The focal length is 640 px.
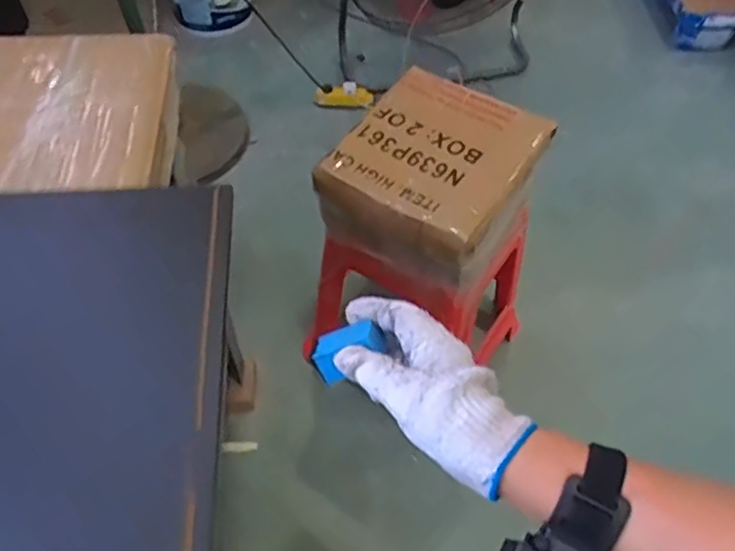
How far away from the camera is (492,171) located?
101.2 cm

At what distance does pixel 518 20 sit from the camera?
2464 millimetres

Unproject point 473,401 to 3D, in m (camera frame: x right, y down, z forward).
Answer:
(0.065, 0.077, 0.389)

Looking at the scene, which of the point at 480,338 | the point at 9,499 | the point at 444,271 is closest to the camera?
the point at 9,499

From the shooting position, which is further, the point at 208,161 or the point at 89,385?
the point at 208,161

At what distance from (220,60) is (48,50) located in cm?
177.6

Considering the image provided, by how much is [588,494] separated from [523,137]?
31.52 inches

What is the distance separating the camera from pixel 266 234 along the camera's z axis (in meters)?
1.637

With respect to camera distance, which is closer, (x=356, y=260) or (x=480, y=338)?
(x=356, y=260)

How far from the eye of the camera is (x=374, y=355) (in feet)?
1.373

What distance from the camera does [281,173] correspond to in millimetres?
1653

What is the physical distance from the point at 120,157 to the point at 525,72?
2229 millimetres

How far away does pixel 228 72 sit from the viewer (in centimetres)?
245.9

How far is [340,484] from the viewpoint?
1282 millimetres

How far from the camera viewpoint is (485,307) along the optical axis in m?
1.616

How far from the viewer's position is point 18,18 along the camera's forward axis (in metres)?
2.155

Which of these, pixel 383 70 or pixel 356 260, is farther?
pixel 383 70

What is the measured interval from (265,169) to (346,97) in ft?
1.824

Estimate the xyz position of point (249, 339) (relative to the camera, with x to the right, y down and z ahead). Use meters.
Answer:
(-0.295, 0.160, 1.599)

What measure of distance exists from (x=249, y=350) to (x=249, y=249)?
0.839 ft

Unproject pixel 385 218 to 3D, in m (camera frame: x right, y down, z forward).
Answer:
(0.027, -0.085, 0.950)

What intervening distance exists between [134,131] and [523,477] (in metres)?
0.533

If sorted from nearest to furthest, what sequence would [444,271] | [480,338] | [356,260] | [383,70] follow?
[444,271] → [356,260] → [480,338] → [383,70]
